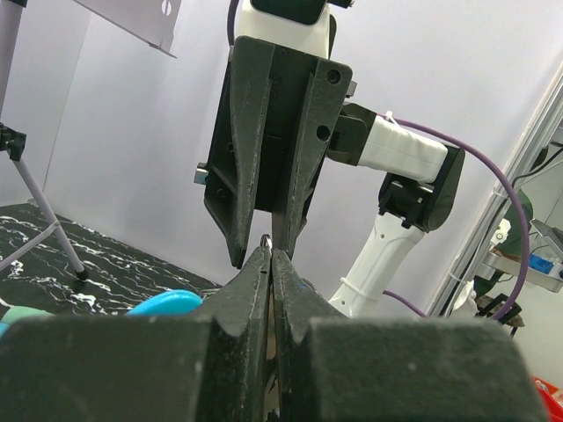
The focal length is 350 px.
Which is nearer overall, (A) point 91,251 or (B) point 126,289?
(B) point 126,289

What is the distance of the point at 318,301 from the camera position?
0.087 m

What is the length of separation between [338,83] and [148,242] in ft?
2.600

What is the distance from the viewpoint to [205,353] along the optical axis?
1.25 inches

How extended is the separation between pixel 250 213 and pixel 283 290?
0.078 meters

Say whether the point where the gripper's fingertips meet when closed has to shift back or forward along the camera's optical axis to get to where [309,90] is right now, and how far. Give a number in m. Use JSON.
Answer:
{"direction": "forward", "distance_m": 0.042}

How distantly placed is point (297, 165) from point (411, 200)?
370 millimetres

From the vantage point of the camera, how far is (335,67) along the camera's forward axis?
190 millimetres

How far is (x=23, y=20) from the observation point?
2.220 feet

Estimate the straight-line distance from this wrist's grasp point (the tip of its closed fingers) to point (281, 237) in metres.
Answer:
0.019

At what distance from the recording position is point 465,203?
78.4cm

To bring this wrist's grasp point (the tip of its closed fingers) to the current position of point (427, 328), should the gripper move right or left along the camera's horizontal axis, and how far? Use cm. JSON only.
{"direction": "right", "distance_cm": 1.7}

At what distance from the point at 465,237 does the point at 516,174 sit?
171mm

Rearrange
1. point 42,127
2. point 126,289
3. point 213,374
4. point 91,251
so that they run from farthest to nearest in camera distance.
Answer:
point 42,127
point 91,251
point 126,289
point 213,374

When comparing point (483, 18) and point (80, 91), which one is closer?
point (483, 18)

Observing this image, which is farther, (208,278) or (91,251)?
(208,278)

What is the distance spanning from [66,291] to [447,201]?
641 mm

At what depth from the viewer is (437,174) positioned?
18.61 inches

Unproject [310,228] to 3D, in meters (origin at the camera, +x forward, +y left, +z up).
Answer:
(0.832, -0.086, -0.034)

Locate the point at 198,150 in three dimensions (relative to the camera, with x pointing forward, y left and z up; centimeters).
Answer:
(82.7, 18.4, 15.1)

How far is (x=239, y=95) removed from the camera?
0.183 metres

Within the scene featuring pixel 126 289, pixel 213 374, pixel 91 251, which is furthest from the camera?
pixel 91 251

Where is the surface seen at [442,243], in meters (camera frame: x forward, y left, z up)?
(0.807, -0.393, -0.069)

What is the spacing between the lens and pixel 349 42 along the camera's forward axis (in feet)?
2.462

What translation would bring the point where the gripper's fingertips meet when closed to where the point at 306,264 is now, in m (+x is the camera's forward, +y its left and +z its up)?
(0.702, -0.080, -0.106)

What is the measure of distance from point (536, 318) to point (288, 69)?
10.023 ft

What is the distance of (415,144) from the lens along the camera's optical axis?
429mm
